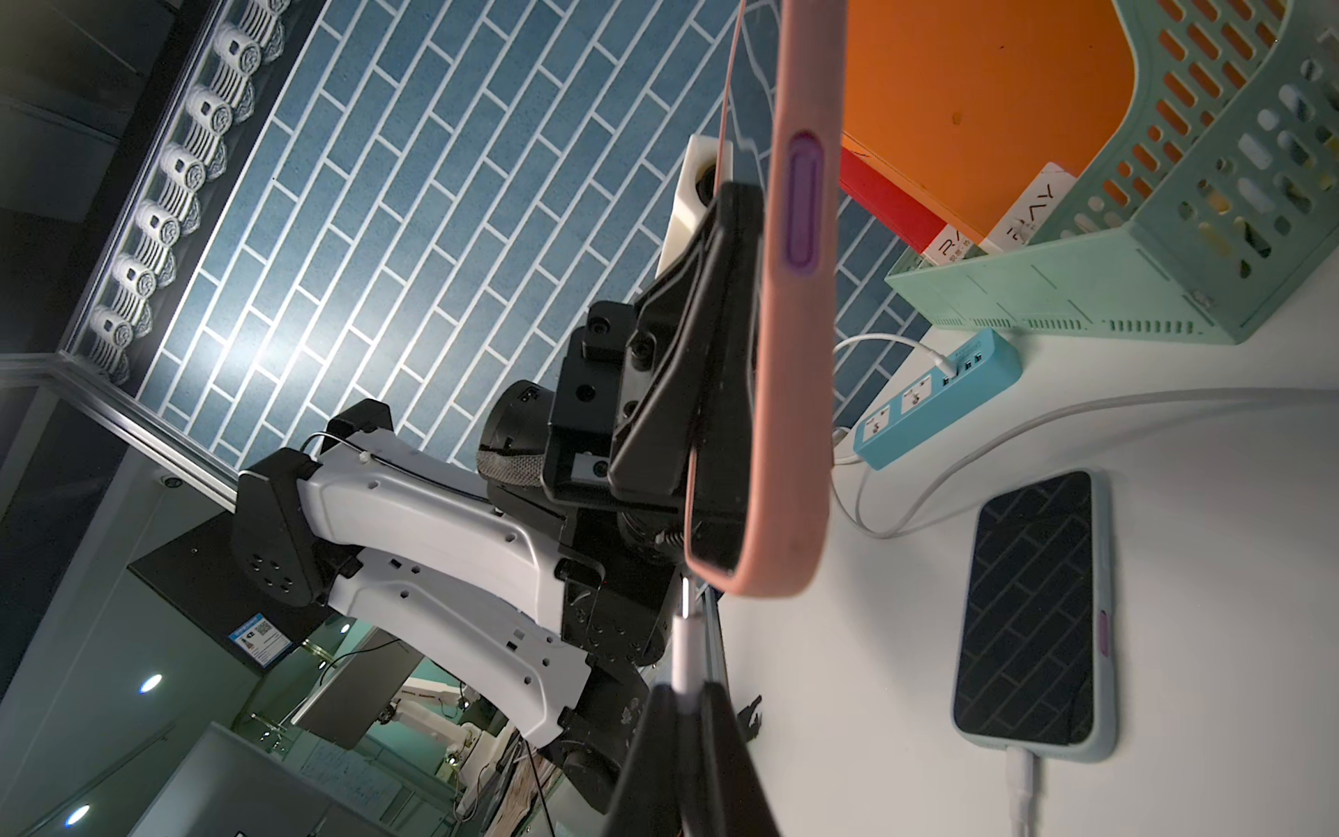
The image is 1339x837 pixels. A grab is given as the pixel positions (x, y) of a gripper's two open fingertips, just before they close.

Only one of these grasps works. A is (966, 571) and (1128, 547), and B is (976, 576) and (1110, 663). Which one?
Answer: A

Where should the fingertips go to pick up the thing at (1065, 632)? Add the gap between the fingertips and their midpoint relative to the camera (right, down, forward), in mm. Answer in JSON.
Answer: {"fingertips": [[958, 618], [1132, 604]], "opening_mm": 90, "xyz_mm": [191, 90, 253]}

